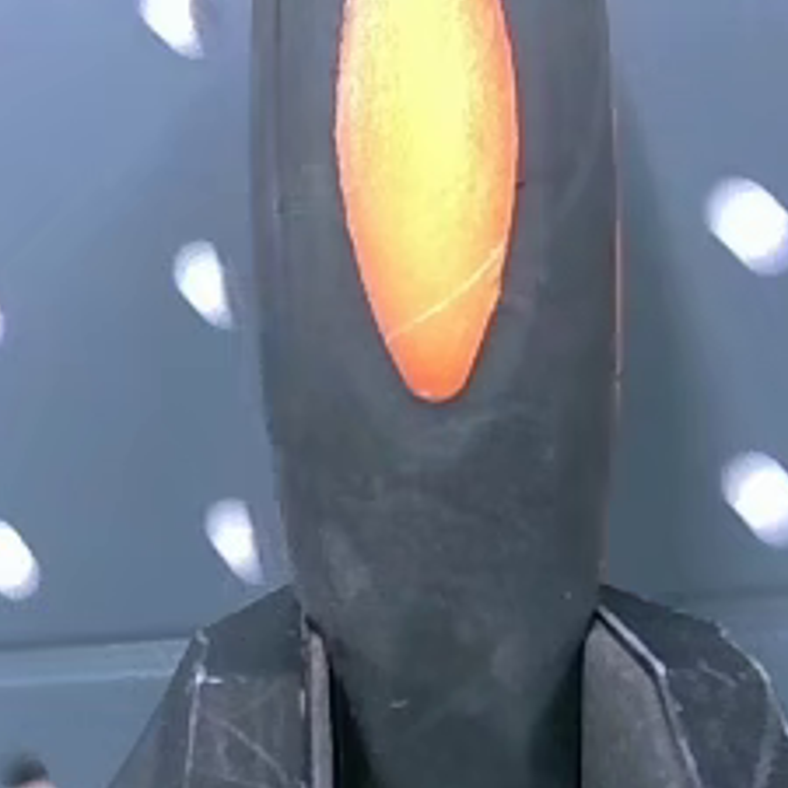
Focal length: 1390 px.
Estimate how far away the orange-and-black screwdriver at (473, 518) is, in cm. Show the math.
Physical span: about 1.9 cm
Endpoints: (284, 525), (599, 515)
Span in the image = sqrt((599 - 284)^2 + (525 - 515)^2) = 315 px
Distance = focal length * physical span / span in the image = 1390 * 1.9 / 315 = 8.4 cm
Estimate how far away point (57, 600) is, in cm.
13.8
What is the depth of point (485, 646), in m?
0.081
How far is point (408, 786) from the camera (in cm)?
8.2
